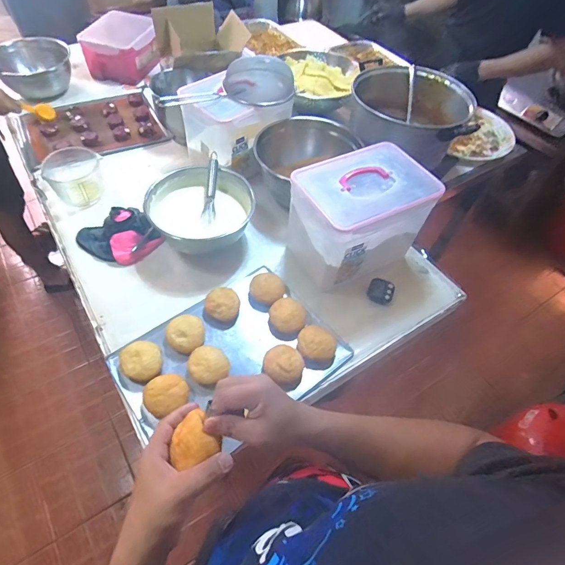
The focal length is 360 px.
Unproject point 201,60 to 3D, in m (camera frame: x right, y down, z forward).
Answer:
(-0.255, -0.689, 1.142)

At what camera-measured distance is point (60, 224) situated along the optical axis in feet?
3.16

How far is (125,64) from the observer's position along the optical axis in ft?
4.15

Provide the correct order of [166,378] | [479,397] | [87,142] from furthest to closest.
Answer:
[479,397]
[87,142]
[166,378]

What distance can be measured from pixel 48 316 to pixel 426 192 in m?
1.68

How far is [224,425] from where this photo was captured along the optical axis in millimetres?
395

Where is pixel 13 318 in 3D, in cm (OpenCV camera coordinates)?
(-124.6, 17.0, 158.4)

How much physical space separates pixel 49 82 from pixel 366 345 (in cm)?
132.4

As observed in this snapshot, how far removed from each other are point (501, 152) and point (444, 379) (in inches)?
35.64

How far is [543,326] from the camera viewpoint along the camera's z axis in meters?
1.52

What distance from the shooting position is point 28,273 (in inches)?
69.87

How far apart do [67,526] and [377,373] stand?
137.6cm

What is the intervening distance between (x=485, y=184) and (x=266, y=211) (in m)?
0.93

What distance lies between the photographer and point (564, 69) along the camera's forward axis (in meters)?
1.42

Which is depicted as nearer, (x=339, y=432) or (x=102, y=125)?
(x=339, y=432)

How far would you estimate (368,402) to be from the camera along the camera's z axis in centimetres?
171.1

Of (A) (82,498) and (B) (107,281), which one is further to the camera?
(A) (82,498)

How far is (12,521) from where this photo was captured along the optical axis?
1.18m

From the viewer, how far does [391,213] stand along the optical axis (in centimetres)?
77.7

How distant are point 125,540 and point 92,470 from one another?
4.128ft

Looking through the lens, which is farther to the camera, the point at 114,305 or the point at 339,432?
the point at 114,305

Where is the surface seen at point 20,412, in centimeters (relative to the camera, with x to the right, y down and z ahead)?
(-106.4, 53.0, 137.5)

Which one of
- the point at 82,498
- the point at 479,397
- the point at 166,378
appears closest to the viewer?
the point at 166,378
